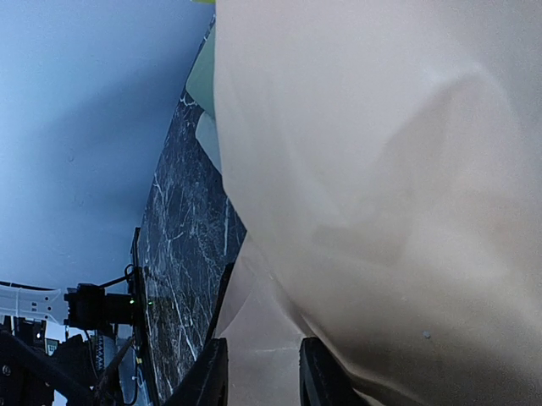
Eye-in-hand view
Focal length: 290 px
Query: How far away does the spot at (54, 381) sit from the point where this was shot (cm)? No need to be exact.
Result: The depth is 11 cm.
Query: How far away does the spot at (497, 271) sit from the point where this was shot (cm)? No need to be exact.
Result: The depth is 6 cm.
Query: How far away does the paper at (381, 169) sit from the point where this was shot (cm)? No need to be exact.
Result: The depth is 10 cm.
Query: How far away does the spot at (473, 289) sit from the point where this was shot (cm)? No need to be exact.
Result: The depth is 7 cm.
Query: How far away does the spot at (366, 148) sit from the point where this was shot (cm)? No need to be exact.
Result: The depth is 11 cm.
